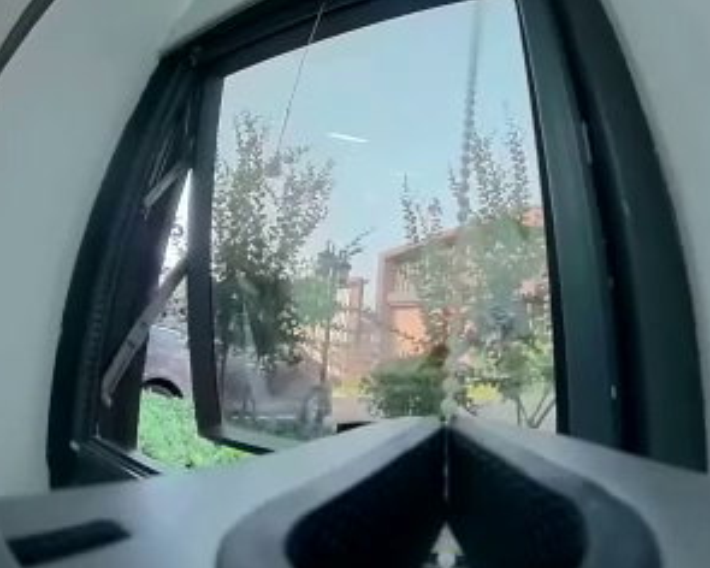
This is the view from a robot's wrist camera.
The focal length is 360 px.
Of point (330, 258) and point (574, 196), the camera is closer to point (574, 196).
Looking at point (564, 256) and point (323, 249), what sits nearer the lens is point (564, 256).
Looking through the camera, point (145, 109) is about 63.0 cm away.
